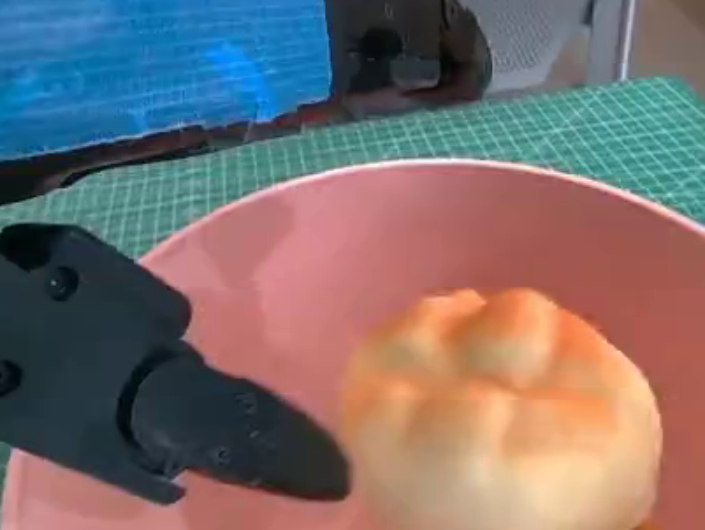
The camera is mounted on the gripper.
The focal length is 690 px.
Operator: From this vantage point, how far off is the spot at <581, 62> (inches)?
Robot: 39.7
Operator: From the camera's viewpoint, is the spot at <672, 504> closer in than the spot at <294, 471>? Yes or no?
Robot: no
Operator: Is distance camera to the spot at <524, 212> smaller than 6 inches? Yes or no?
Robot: no
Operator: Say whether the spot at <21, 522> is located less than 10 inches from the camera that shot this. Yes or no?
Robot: yes
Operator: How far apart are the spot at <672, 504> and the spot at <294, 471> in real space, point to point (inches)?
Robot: 5.0
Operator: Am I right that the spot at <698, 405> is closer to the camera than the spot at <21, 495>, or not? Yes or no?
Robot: no
